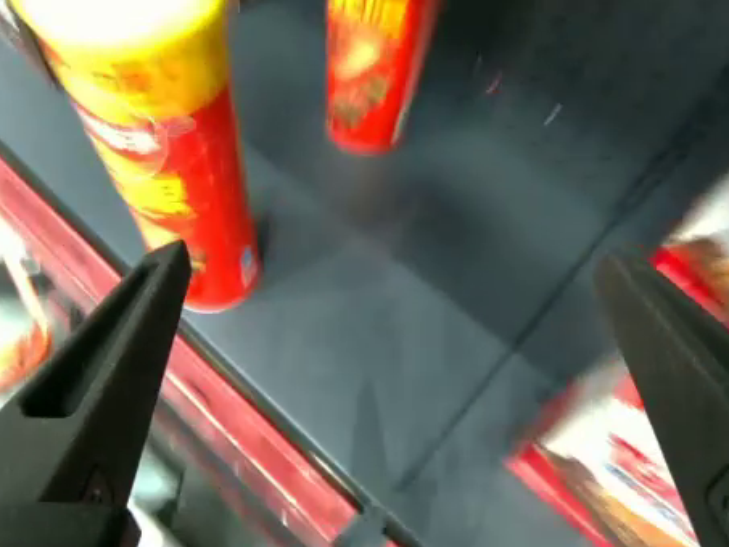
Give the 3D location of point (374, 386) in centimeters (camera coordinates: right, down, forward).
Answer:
(0.6, 7.3, 34.0)

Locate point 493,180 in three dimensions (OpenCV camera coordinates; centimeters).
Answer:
(10.8, -7.8, 44.2)

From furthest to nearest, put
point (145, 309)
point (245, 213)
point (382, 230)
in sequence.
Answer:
point (382, 230) → point (245, 213) → point (145, 309)

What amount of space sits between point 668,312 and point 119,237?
14.32 inches

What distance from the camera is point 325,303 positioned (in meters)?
0.367

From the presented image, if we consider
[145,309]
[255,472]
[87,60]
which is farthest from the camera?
[255,472]

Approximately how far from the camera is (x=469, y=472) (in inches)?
12.59

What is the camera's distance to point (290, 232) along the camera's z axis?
392 mm

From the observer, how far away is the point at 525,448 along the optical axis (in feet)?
1.018

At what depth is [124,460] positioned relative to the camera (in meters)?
0.088

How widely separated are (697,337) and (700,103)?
33.3 centimetres

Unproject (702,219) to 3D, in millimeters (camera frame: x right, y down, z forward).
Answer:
(226, -36, 352)

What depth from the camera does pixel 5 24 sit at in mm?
439

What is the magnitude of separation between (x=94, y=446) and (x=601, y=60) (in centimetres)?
40.5

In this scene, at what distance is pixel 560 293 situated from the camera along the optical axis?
0.393 metres

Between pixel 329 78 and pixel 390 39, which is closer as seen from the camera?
pixel 390 39

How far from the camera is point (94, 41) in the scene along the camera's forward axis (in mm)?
172

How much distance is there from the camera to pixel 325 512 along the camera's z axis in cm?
31.6

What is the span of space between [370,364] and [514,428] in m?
0.100

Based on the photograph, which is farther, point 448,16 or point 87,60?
point 448,16

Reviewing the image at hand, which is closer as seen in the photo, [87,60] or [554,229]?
[87,60]

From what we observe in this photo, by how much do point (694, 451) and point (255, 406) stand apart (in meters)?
0.276

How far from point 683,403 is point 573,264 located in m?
0.334
